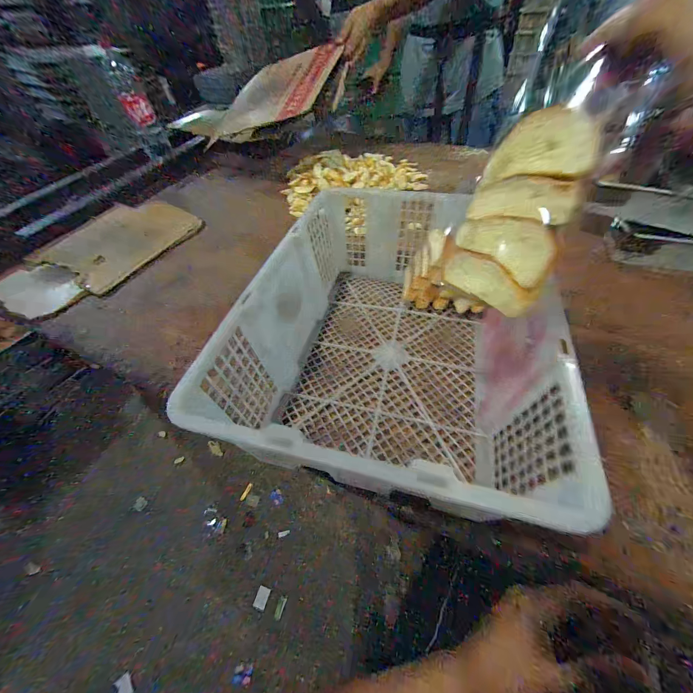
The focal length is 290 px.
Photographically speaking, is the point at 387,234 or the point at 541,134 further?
the point at 387,234

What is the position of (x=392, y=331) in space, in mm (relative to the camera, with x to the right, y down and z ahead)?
(80, -25, 504)

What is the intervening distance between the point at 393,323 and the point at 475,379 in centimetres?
16.3

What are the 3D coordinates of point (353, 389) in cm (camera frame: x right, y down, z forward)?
(1.1, 6.5, 44.1)

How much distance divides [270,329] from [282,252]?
10.9 cm

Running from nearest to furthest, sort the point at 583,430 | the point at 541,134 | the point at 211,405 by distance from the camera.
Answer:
the point at 541,134
the point at 583,430
the point at 211,405

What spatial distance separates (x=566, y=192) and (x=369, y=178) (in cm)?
70.8

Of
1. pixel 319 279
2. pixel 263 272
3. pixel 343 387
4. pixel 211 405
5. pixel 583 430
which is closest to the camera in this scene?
pixel 583 430

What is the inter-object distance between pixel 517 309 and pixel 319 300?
0.36 meters

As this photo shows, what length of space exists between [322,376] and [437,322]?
223 mm

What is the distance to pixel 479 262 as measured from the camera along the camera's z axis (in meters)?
0.24

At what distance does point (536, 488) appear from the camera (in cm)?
25.8

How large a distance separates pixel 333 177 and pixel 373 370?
0.59 meters

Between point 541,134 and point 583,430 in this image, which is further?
point 583,430

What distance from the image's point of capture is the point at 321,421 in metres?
0.42

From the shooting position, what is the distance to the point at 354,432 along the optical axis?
403 millimetres

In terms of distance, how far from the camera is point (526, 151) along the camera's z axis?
0.655ft

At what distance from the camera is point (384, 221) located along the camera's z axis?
0.54 m

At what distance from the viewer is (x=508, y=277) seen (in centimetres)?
22.2

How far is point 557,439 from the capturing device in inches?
9.69

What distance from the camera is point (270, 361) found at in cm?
40.2

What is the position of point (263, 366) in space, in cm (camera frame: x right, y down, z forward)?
(-11.0, 2.6, 38.8)
